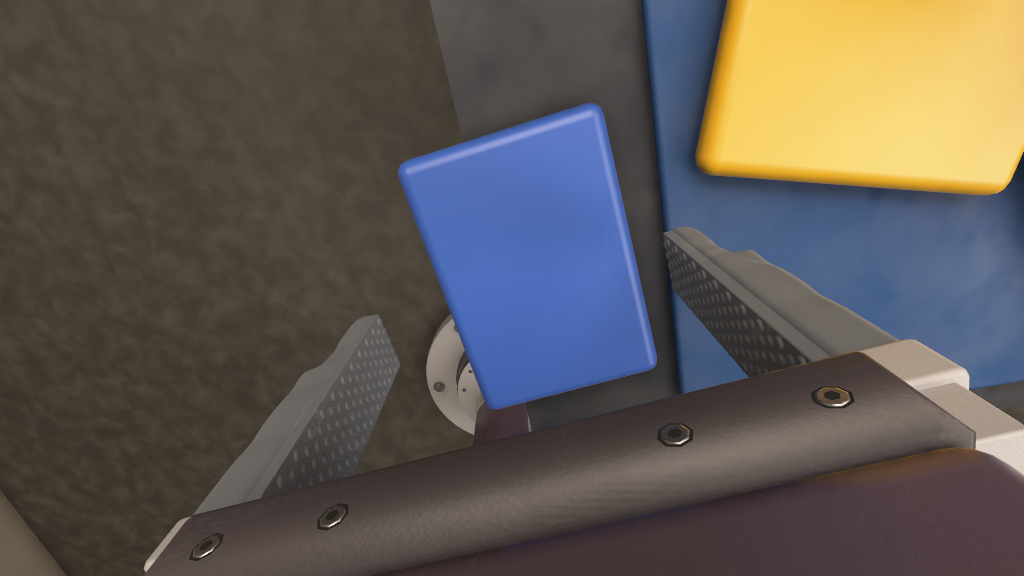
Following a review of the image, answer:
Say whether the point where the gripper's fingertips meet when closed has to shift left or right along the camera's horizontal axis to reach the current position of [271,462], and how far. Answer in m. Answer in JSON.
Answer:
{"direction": "left", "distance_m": 0.060}

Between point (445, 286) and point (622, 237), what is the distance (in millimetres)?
82

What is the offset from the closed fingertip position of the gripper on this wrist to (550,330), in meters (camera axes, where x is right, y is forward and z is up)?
(0.013, 0.042, -0.015)

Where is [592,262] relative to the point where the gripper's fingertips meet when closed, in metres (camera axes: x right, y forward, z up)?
(0.031, 0.029, 0.017)

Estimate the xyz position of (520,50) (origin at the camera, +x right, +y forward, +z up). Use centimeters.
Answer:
(0.3, 19.5, 9.6)

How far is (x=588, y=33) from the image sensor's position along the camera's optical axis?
19.2cm

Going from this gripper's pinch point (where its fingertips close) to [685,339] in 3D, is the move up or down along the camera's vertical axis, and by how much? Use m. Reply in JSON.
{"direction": "down", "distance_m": 0.020}

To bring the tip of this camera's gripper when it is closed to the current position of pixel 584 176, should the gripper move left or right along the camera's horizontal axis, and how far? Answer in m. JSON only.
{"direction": "right", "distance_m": 0.025}

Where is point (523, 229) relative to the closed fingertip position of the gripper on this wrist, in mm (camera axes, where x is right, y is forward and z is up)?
(0, 24, 31)

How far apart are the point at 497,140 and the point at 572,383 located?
12.0 cm

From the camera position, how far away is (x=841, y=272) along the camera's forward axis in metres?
0.224

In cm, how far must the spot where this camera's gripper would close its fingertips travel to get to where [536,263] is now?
3.4

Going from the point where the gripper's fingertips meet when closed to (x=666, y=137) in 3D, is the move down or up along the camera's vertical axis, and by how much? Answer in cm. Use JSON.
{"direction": "up", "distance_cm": 6.8}

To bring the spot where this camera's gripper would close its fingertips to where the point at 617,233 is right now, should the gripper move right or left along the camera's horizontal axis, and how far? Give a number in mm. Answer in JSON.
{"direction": "right", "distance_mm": 41}

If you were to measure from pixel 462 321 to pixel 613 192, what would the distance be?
0.089 meters

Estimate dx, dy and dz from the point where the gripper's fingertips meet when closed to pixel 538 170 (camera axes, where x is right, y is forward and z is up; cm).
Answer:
(0.6, 1.5, 5.4)

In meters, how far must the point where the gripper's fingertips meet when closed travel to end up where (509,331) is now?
0.045

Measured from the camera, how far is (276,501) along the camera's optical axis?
0.256 ft

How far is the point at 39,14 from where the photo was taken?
84.6 centimetres

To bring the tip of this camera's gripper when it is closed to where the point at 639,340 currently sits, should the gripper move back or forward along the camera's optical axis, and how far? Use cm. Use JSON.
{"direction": "forward", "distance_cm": 4.4}
